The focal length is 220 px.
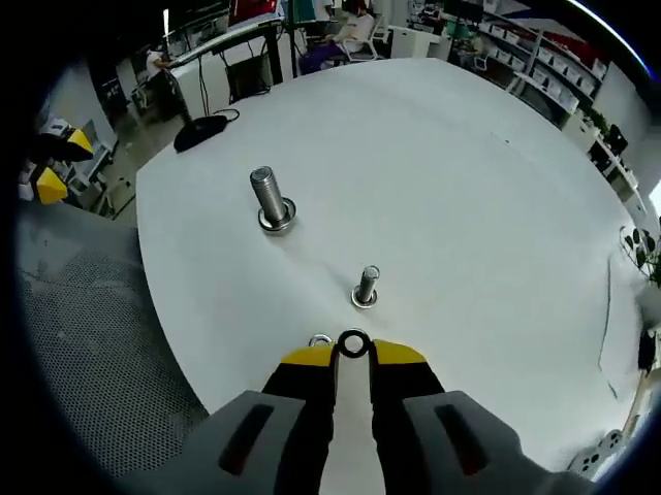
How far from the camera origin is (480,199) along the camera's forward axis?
22.4cm

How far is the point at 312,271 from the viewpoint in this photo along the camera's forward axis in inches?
7.19

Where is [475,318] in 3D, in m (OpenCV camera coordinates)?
(0.115, 0.063, 0.160)

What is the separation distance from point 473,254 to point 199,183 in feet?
1.123

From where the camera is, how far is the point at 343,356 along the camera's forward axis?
0.489 ft

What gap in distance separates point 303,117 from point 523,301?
0.395 m

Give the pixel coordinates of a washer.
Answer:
(353, 343)

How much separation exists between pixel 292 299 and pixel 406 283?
0.312 feet

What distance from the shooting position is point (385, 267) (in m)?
0.184

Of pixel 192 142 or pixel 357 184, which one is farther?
pixel 192 142

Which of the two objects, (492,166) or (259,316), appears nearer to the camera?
(259,316)

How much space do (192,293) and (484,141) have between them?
0.469 meters

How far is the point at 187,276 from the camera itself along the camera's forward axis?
178mm

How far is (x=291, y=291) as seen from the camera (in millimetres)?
174

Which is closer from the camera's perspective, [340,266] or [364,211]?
[340,266]

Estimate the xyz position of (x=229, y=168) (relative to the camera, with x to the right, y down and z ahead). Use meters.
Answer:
(-0.153, -0.104, 0.250)

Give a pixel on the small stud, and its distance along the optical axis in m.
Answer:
[366, 287], 0.132 m

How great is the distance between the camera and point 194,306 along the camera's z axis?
16.4 centimetres

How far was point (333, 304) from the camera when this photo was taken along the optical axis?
6.66 inches
